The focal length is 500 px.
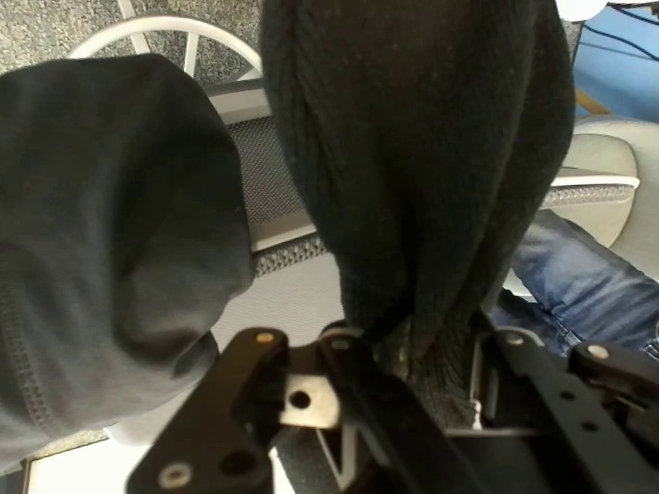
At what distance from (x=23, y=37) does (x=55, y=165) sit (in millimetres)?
1160

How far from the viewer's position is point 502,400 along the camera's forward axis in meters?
0.13

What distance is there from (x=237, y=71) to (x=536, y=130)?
3.702ft

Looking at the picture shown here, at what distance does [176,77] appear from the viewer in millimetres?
185

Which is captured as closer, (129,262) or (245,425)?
(245,425)

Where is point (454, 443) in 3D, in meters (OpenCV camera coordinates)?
(0.023, 0.036, 0.091)

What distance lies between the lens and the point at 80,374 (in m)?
0.17

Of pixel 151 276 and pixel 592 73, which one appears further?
pixel 592 73

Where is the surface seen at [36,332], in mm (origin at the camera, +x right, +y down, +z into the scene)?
(-96, 28, 167)

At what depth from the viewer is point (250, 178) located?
0.42 m

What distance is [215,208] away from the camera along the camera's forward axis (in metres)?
0.18

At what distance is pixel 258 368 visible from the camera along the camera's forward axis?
11.4 centimetres

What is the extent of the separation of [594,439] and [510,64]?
0.285 feet

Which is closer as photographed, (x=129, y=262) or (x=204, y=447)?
(x=204, y=447)

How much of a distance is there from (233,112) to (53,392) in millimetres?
312

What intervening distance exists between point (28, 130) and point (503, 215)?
15.0cm

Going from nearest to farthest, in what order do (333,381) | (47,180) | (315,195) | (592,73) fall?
(333,381) < (315,195) < (47,180) < (592,73)

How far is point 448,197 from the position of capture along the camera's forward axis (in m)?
0.13

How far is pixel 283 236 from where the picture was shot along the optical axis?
0.667 feet

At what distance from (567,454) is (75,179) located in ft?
0.52

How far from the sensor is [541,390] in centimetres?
10.3

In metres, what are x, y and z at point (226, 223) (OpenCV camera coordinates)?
(-0.037, -0.008, 0.181)

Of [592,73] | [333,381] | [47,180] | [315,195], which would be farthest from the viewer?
[592,73]
